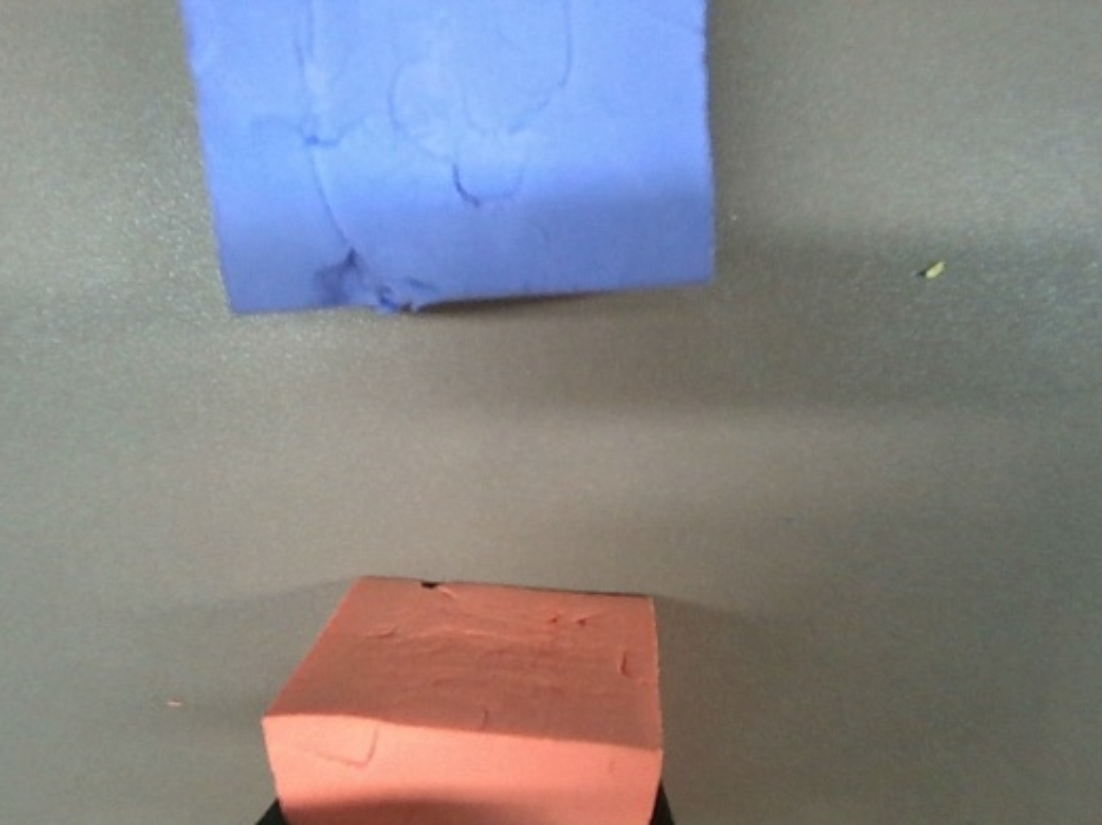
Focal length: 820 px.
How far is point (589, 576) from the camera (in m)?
0.172
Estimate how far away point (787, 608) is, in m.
0.172
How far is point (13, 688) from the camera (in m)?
0.186
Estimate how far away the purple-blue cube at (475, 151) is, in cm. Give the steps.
Actual size ≈ 5.9 cm
Opposite edges: (204, 156), (709, 148)
Apparent size = √((709 - 204)² + (156 - 148)²) = 505 px
Depth = focal length · actual size / apparent size = 820 · 5.9 / 505 = 9.6 cm
